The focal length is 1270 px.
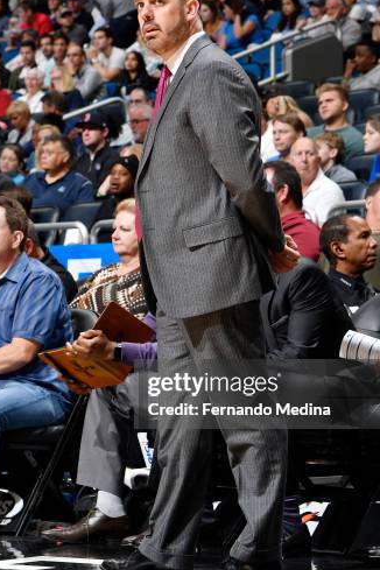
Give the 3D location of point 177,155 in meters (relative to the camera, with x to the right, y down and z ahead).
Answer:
(-0.03, -0.37, 3.60)

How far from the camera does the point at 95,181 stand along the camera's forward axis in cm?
955

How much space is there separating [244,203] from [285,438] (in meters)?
0.67

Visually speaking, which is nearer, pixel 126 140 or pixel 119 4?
pixel 126 140

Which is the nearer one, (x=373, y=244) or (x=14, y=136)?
(x=373, y=244)

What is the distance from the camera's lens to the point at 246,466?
3.54 metres

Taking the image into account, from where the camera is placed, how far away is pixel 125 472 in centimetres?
489

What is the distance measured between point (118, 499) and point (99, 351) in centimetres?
89

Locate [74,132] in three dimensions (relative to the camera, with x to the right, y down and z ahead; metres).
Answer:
(-1.06, -1.39, 11.60)

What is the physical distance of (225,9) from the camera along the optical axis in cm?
1357

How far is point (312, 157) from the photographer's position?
7175 mm

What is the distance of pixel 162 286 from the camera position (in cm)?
362

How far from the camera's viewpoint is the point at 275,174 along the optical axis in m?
5.35

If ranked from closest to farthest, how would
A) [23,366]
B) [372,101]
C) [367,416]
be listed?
1. [367,416]
2. [23,366]
3. [372,101]

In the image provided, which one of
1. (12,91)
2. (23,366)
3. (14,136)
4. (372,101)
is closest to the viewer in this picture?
(23,366)

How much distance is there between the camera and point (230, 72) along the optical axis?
356 centimetres

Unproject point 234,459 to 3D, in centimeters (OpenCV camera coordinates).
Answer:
(13, 49, 359)

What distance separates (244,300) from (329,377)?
0.93 m

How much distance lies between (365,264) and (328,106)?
3.79 meters

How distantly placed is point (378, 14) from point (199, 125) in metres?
9.20

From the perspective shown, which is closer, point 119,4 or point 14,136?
point 14,136

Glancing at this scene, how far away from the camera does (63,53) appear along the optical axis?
549 inches

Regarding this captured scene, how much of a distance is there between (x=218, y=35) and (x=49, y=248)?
659 cm
